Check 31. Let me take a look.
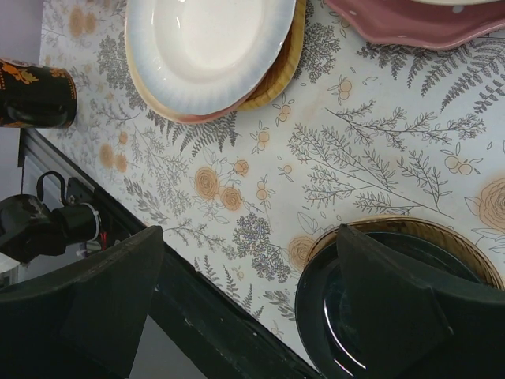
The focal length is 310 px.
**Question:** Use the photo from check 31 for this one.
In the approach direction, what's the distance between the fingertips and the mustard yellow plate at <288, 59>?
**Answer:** Looks like 7.1 inches.

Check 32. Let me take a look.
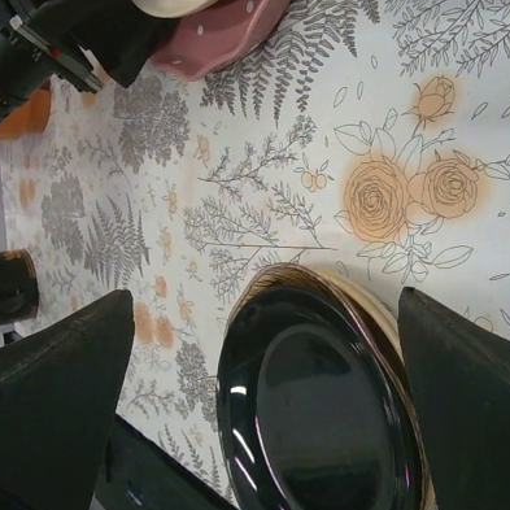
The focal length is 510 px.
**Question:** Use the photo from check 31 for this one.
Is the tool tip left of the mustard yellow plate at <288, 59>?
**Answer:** yes

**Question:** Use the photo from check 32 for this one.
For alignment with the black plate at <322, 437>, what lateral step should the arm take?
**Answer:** 1.1 inches right, more or less.

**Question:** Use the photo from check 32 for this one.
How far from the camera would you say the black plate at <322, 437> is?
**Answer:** Around 10.3 inches.

